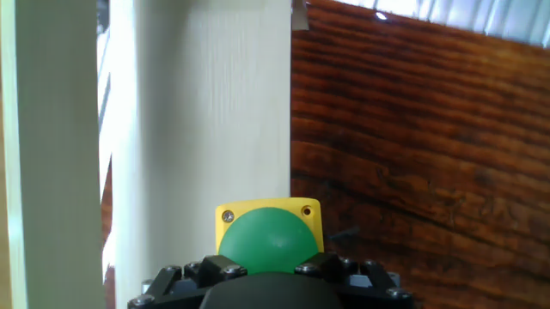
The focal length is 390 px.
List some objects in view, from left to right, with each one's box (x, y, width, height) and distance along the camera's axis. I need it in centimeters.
1. white wooden board: [2, 0, 103, 309], 27.1 cm
2. white wooden board: [110, 0, 181, 307], 35.4 cm

